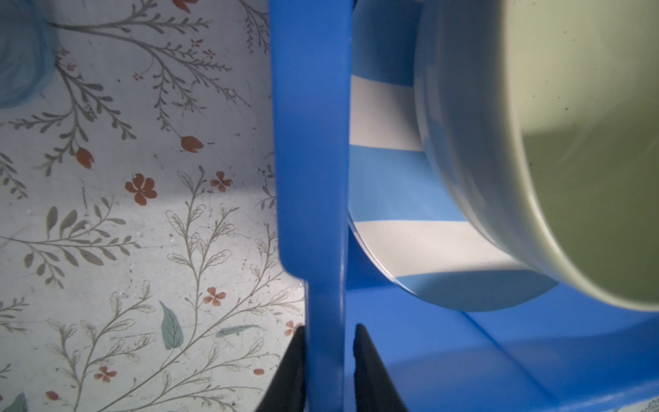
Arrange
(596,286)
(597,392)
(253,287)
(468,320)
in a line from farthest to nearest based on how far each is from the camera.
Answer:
(253,287)
(468,320)
(597,392)
(596,286)

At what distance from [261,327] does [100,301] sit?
0.340 feet

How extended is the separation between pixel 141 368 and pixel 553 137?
0.29m

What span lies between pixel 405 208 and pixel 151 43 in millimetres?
162

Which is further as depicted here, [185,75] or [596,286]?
[185,75]

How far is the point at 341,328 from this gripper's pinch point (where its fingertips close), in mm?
28

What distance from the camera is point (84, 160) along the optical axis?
0.13m

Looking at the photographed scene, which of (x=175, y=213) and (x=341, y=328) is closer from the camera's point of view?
(x=341, y=328)

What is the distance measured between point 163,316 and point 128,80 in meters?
0.14

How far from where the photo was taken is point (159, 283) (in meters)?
0.15

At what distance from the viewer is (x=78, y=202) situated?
0.14 m

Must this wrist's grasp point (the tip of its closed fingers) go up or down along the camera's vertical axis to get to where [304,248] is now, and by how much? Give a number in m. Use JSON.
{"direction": "up", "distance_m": 0.040}

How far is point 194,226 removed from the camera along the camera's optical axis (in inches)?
5.93

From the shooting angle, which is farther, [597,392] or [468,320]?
[468,320]

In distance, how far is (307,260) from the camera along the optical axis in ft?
0.21

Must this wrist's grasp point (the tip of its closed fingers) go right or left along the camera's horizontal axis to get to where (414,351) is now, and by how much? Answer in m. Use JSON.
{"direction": "right", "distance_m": 0.045}

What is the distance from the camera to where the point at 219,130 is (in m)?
0.14

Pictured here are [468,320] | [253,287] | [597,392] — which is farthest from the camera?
[253,287]

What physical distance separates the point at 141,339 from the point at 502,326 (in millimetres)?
234

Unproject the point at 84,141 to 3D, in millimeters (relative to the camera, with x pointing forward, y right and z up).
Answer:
(130, -139, 34)

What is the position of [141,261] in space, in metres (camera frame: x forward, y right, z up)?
(0.149, -0.122, -0.034)

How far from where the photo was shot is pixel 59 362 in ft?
0.50

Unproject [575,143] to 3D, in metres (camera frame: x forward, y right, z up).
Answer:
(0.122, 0.129, 0.031)

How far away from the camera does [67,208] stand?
0.14 m

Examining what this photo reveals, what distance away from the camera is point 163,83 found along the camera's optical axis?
13.2 cm

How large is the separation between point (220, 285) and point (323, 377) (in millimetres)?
115

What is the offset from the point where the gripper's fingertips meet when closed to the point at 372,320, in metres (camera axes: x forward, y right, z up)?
(0.051, 0.027, -0.016)
